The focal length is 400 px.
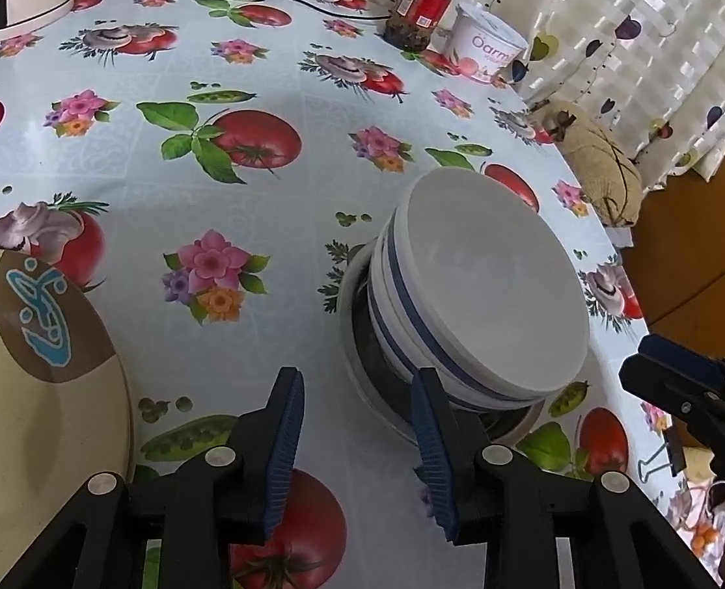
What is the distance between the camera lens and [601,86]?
0.695m

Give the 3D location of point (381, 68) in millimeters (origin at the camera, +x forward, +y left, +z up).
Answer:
(400, -23, 254)

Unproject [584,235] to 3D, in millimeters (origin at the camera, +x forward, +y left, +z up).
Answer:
(382, -239, 61)

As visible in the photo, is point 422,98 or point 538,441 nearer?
point 538,441

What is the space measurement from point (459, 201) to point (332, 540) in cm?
16.6

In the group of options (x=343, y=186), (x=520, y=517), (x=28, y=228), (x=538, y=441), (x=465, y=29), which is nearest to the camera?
(x=520, y=517)

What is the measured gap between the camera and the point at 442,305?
0.440 ft

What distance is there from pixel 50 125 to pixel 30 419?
0.212 m

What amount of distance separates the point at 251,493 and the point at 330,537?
11.6cm

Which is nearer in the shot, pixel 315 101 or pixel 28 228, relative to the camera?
pixel 28 228

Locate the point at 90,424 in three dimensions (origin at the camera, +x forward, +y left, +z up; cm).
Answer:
(12.3, 10.4, -5.2)

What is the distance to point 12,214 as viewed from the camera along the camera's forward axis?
16.6 centimetres

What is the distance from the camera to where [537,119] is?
0.689 metres

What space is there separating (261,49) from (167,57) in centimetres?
9.8

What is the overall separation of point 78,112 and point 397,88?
31.2 centimetres

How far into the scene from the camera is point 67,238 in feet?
0.582

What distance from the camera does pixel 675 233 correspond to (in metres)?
0.799

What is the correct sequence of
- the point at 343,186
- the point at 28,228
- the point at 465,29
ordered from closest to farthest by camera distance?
the point at 28,228, the point at 343,186, the point at 465,29

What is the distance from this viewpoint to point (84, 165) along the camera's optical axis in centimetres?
20.2

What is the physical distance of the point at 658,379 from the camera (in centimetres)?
14.2

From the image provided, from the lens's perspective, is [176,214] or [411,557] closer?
[411,557]

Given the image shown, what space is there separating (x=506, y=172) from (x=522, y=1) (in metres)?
0.364

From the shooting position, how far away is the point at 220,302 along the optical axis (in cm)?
19.9
